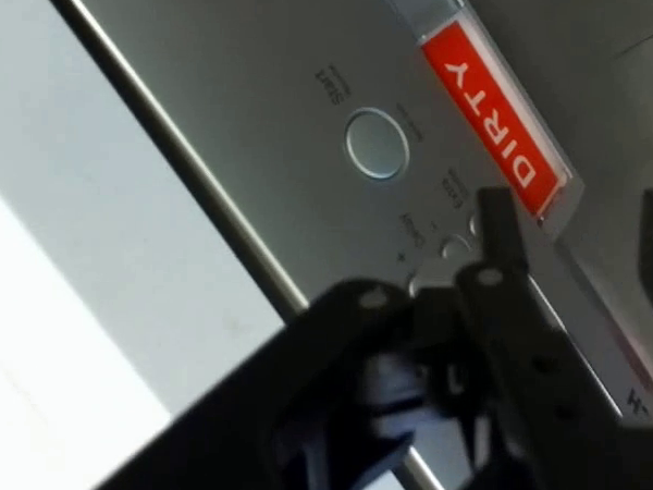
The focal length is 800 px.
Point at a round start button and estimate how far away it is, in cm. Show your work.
Position in the image: (376, 144)
Opposite edges: (376, 109), (376, 180)
Size in the image = 180 − 109 = 71 px
Real size ≈ 2.2 cm
Distance = focal length × real size / size in the image = 800 × 2.2 / 71 = 24.8 cm
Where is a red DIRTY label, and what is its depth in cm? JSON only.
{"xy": [493, 118], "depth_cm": 29.4}
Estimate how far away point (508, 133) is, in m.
0.298
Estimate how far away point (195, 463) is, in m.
0.087
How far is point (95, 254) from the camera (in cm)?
17.0
